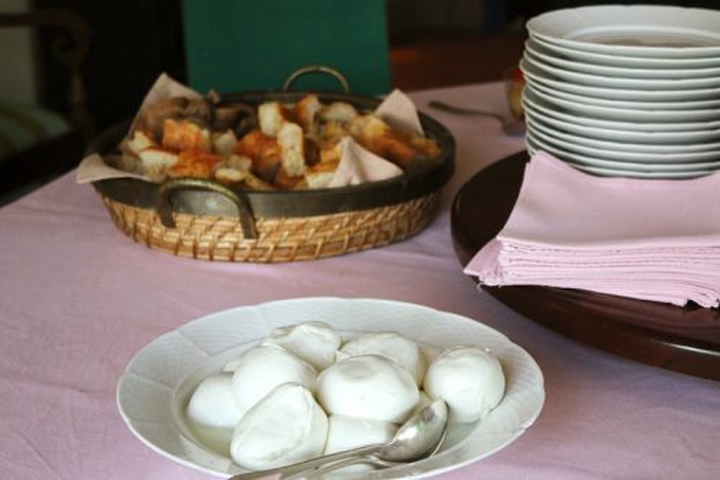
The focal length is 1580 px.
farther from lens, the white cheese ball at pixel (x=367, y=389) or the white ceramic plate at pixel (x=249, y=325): The white ceramic plate
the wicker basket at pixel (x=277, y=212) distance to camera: 5.5ft
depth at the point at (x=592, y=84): 5.4ft
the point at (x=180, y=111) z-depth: 6.5ft
